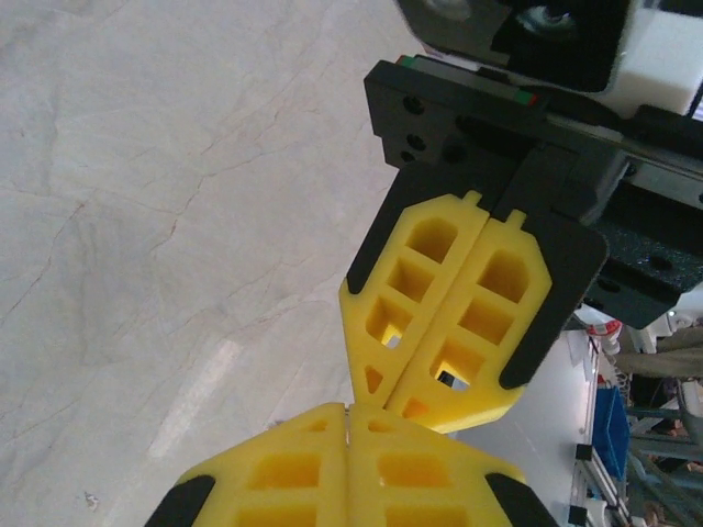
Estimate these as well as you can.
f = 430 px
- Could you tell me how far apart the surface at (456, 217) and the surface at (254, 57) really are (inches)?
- ~12.2 inches
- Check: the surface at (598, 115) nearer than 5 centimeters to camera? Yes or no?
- no
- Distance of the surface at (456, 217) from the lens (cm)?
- ~10.5 centimeters
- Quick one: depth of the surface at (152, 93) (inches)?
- ~11.1 inches
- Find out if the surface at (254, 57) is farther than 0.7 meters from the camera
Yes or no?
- no
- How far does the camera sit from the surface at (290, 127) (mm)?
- ~370 millimeters
